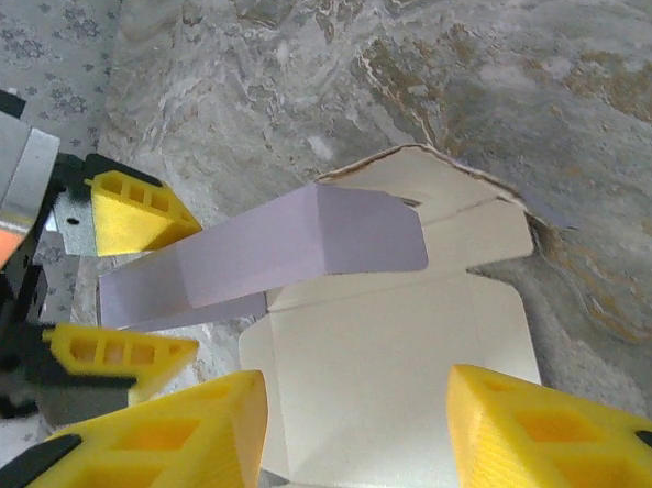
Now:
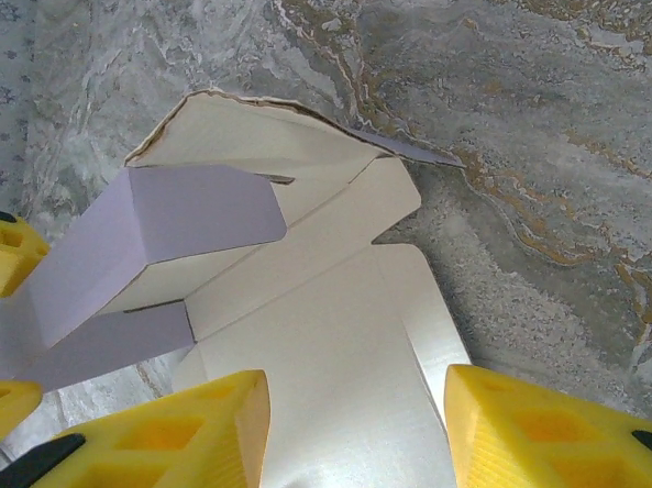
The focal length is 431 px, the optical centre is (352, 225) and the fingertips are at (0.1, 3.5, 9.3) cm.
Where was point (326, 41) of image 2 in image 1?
[411, 104]
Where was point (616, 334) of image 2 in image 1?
out of view
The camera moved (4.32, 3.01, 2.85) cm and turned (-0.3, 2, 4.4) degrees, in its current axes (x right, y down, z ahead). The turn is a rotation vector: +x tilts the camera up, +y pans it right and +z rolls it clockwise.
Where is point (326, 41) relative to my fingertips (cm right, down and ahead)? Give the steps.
Same point in image 1: (411, 104)
Lens distortion: small
Without the rotation = (411, 104) rotated by (0.3, -2, -4.4) degrees = (386, 98)
Parallax in x = 386 − 326 = 60 px
Pixels from centre = 386 − 352 = 34 px
Depth = (focal length × move right − pixels from centre × move ahead) ÷ parallax = (431 × 4.32 − 34 × 2.85) ÷ 60 = (1861.92 − 96.9) ÷ 60 = 1765.02 ÷ 60 = 29.4 cm
Right of the camera = (x − centre x) × depth ÷ focal length = (326 − 352) × 29.4 ÷ 431 = -1.8 cm
Down from the camera = (y − centre y) × depth ÷ focal length = (41 − 225) × 29.4 ÷ 431 = -12.6 cm
From the fingertips = (right, down, depth) − fingertips = (-1.8, -12.6, 29.4) − (0.1, 3.5, 9.3) = (-1.9, -16.1, 20.1) cm
Between the fingers? no
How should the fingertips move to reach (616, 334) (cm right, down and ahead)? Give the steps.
Same point in image 1: out of view, so can't triangulate
Estimated depth ≈ 18.8 cm
Right of the camera ≈ 11.7 cm
Down from the camera ≈ 4.8 cm
From the fingertips = (right, down, depth) − fingertips = (11.7, 4.8, 18.8) − (0.1, 3.5, 9.3) = (11.6, 1.3, 9.5) cm
Between the fingers? no
